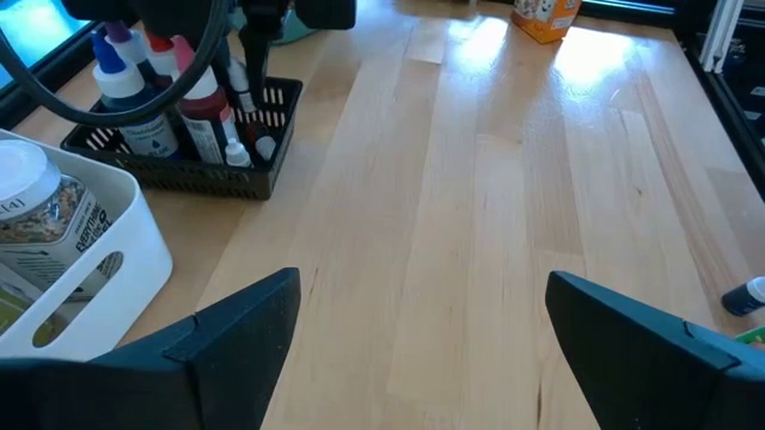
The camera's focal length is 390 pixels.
Q1. How much left-right adjustment before the fingers are lined up with the lid at pixel (30, 178) in cm?
A1. Left by 18.6 cm.

Q2. What's the end-effector-frame vertical offset between the gripper's line and the lid at pixel (30, 178) in cm?
A2. Up by 1.0 cm.

Q3. Determine the axial distance between the fingertips and the lid at pixel (30, 178). Use cm.
A3. Approximately 8.7 cm.

